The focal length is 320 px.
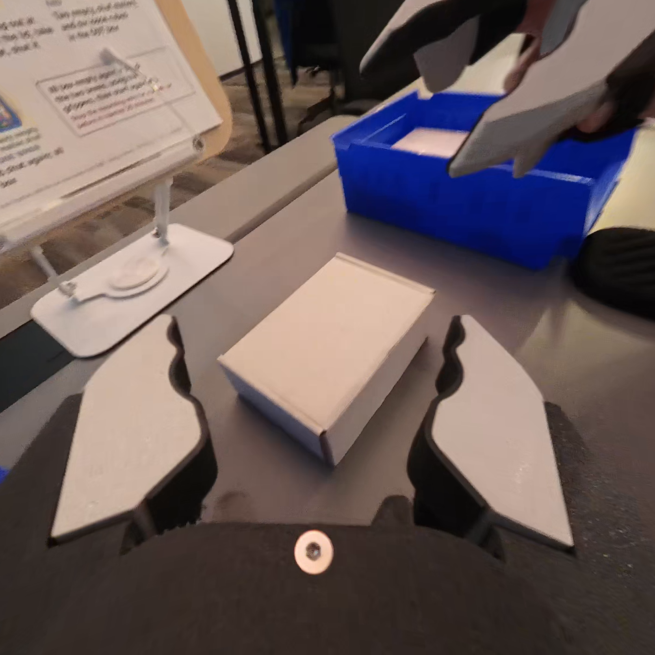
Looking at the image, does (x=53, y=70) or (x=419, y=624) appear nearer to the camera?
(x=419, y=624)

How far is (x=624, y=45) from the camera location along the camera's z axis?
0.12m

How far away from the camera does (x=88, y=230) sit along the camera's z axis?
6.680ft

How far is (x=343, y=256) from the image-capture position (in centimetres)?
31.3

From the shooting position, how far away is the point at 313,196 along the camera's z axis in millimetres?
515

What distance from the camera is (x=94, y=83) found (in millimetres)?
261

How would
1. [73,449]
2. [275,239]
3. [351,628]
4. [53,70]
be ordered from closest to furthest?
[351,628] < [73,449] < [53,70] < [275,239]

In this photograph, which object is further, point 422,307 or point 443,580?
point 422,307

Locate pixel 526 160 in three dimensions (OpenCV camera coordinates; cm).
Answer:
(9.5, -8.0, 15.5)

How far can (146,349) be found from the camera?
0.10 meters

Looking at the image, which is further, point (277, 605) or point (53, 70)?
point (53, 70)

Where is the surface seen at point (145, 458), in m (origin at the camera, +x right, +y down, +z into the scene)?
(-0.038, 0.027, 0.065)

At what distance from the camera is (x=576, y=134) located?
16.2 centimetres

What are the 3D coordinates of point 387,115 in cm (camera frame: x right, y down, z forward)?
(8.6, -30.7, 46.3)

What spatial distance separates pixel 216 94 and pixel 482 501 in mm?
425

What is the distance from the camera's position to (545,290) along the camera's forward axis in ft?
1.09

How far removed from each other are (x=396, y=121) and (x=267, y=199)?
228mm

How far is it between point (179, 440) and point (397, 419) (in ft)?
0.69

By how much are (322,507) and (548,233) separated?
31.9 centimetres

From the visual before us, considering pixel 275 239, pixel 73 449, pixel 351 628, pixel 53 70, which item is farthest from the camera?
pixel 275 239

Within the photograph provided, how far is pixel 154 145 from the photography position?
0.29 meters

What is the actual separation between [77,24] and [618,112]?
37.6 centimetres

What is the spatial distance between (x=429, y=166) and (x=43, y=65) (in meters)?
0.34
